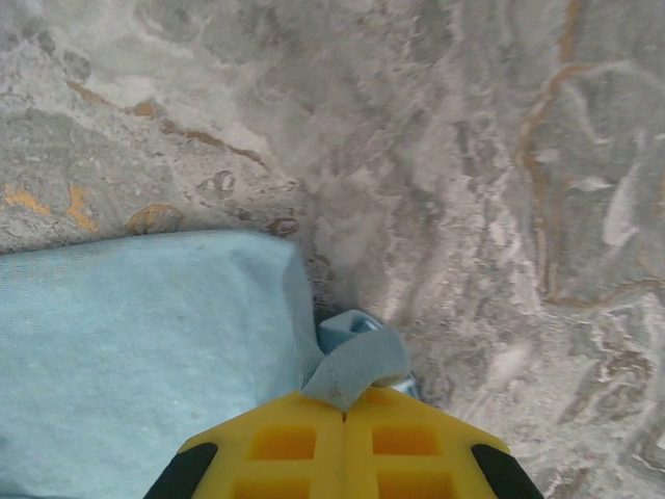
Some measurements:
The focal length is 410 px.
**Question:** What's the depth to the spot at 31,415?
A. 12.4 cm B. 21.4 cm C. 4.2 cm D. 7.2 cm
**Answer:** A

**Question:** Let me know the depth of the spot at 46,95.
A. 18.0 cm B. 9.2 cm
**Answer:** B

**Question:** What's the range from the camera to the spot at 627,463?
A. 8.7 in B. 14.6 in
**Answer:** A

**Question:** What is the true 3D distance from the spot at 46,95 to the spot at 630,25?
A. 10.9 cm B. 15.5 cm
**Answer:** B

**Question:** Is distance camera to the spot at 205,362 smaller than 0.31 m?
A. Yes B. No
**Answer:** A

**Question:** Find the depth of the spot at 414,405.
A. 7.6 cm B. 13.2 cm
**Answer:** A

